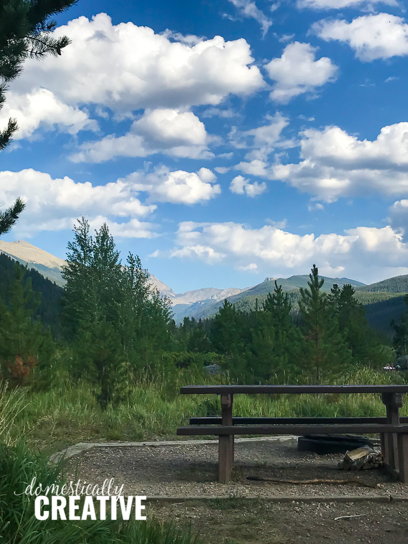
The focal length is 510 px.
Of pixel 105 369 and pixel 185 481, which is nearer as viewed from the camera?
pixel 185 481

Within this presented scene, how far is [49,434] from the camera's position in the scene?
608 centimetres

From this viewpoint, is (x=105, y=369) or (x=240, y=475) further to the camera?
(x=105, y=369)

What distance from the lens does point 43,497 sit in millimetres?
2738

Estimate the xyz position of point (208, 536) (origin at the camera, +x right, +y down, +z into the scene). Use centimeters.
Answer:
(3, 162, 315)

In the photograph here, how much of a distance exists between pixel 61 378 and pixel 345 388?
6.25 metres

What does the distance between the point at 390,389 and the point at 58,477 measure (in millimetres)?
2777

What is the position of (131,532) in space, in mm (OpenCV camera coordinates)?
(-371, 1341, 2643)

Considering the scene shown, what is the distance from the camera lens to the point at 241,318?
23547mm

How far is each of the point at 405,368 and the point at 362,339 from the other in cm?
411

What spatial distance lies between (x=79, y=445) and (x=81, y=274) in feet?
64.5

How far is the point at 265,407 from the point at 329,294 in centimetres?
985

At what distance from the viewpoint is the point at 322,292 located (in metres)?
13.6

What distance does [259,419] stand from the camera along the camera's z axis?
4.96 m

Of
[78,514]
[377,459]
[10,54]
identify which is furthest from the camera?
[10,54]

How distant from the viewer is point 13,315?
28.8 ft

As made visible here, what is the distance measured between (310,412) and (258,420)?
2896mm

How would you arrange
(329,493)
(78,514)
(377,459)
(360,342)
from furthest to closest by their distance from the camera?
(360,342)
(377,459)
(329,493)
(78,514)

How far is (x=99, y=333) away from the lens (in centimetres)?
777

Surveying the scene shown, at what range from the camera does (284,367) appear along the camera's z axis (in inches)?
448

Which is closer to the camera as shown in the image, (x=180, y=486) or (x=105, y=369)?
(x=180, y=486)

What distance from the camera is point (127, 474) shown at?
4695 mm

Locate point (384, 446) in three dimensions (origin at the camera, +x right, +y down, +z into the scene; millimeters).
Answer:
(1733, 1677, 4938)
